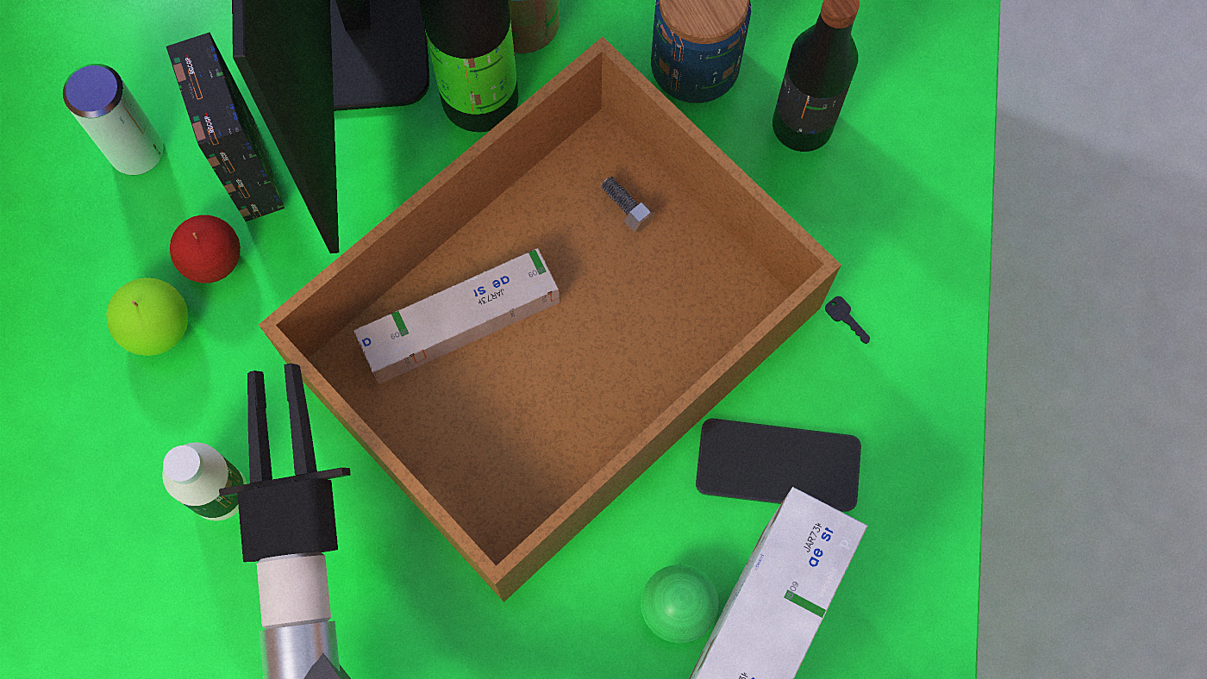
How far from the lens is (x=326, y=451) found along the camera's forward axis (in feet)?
4.33

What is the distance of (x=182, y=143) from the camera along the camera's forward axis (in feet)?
4.62

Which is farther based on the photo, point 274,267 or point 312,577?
point 274,267

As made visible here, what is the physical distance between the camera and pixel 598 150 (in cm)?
140.5

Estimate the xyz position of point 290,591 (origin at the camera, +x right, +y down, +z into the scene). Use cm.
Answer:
(-23.7, 19.1, 109.9)

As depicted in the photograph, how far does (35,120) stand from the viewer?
4.636ft

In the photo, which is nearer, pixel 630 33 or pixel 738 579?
pixel 738 579

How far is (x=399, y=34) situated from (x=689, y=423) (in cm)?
48.8

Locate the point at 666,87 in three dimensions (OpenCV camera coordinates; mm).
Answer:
(62, -245, 1409)

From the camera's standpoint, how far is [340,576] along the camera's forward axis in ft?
4.22

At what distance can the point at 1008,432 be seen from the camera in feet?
6.56

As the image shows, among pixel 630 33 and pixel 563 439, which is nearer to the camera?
pixel 563 439

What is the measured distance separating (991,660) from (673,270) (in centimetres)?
85.2

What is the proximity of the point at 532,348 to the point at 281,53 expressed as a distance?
15.49 inches

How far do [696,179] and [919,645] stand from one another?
1.527 feet

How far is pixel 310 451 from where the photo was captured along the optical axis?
1136 mm

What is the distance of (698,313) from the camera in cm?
135.7
